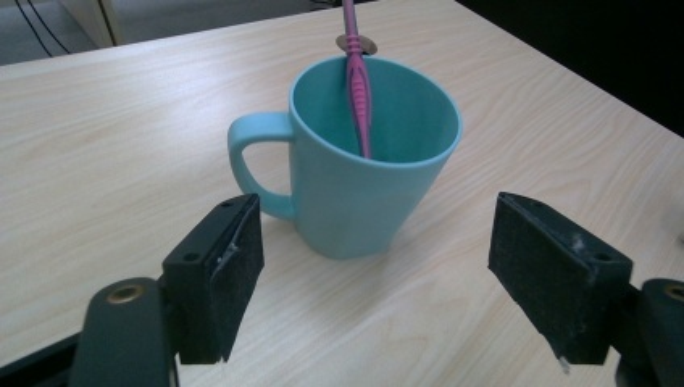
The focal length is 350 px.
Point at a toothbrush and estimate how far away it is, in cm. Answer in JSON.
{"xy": [357, 73], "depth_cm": 19.3}
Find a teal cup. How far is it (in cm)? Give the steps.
Pixel: (355, 197)
Edge pixels: (289, 107), (420, 198)
Apparent size = sqrt((420 - 289)^2 + (198 - 107)^2) = 160 px
True size: about 7.8 cm
Distance = focal length * true size / apparent size = 350 * 7.8 / 160 = 17.1 cm
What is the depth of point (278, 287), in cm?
21.1
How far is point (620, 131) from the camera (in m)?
0.394
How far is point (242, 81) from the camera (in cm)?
32.9
